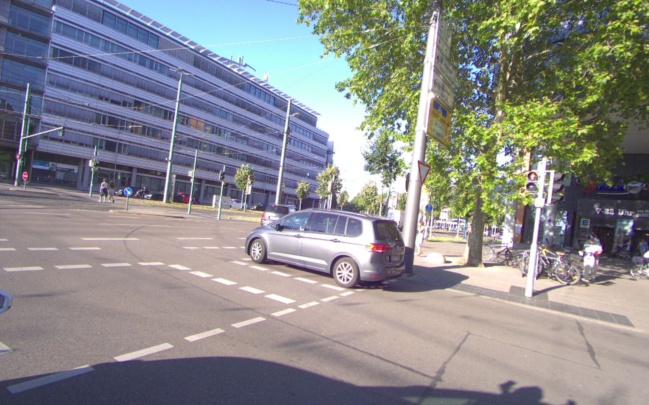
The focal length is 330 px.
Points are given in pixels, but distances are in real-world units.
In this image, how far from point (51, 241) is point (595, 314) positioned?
42.8 feet

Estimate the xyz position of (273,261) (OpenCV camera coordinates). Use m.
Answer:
(-1.35, 1.22, 8.53)

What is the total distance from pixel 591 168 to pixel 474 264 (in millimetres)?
9392

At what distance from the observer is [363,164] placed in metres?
24.8

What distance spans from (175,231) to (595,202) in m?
34.5

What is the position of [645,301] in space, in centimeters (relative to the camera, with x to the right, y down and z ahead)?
(931, 254, 974)

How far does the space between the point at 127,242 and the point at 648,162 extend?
4595cm

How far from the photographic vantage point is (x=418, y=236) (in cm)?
1495

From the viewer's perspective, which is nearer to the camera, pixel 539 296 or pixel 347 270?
pixel 347 270

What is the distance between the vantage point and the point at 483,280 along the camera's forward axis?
10375 millimetres

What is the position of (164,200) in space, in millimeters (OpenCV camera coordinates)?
(-17665, -1173, 36576)

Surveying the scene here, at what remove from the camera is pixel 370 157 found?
2423cm

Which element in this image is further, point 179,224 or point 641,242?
point 641,242

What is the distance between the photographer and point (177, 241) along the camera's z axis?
11.0 metres

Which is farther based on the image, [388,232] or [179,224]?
[179,224]

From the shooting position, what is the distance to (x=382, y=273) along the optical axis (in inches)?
273

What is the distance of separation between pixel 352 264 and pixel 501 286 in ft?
17.5

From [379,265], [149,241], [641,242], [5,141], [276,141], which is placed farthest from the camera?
[276,141]

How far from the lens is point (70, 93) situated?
43542 mm

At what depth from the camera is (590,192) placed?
32817mm

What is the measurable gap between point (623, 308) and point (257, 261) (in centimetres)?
939

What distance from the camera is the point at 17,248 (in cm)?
686

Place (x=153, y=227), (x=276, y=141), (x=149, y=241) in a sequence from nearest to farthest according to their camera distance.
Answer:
1. (x=149, y=241)
2. (x=153, y=227)
3. (x=276, y=141)
